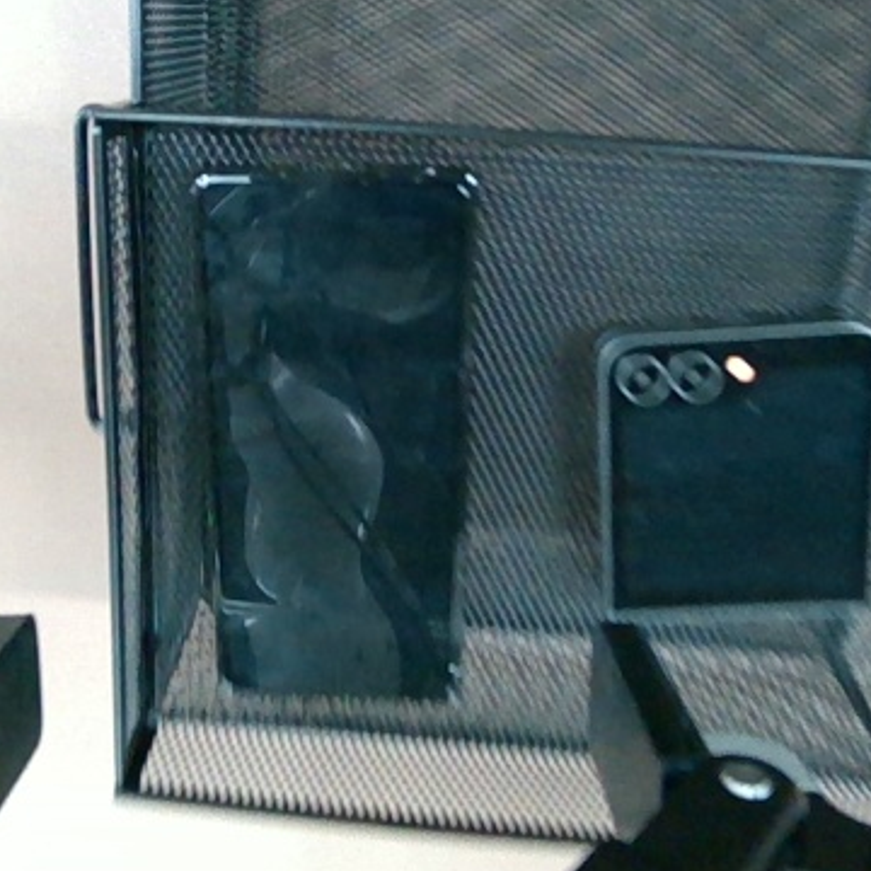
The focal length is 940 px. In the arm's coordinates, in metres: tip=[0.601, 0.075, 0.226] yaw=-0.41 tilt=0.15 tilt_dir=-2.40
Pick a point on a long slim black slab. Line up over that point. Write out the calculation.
Long slim black slab: at (337, 431)
Spot straight below the gripper: (374, 382)
Gap right in the image ≈ -0.013 m
Gap up in the image ≈ -0.018 m
Image right, in the arm's axes = (cos(yaw), sin(yaw)) = (cos(-0.41), sin(-0.41)) = (0.917, -0.399)
Image up, in the arm's axes = (-sin(yaw), cos(yaw)) = (0.399, 0.917)
Move = gap right × image right + gap up × image up = -0.013 × (0.917, -0.399) + (-0.018) × (0.399, 0.917) = (-0.019, -0.011) m
Target = tip + move = (0.601, 0.075) + (-0.019, -0.011) = (0.582, 0.064) m
Distance to move = √((-0.019)² + (-0.011)²) = 0.022 m
Lined up to begin with (within 0.02 m)? 0.022 ≥ 0.02, so no
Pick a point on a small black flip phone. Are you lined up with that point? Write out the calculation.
Small black flip phone: at (743, 473)
Spot straight below the gripper: (374, 382)
Gap right in the image ≈ 0.100 m
Gap up in the image ≈ -0.008 m
Image right, in the arm's axes = (cos(yaw), sin(yaw)) = (cos(-0.41), sin(-0.41)) = (0.917, -0.399)
Image up, in the arm's axes = (-sin(yaw), cos(yaw)) = (0.399, 0.917)
Move = gap right × image right + gap up × image up = 0.100 × (0.917, -0.399) + (-0.008) × (0.399, 0.917) = (0.089, -0.047) m
Target = tip + move = (0.601, 0.075) + (0.089, -0.047) = (0.690, 0.028) m
Distance to move = √(0.089² + (-0.047)²) = 0.101 m
Lined up (within 0.02 m)? 0.101 ≥ 0.02, so no
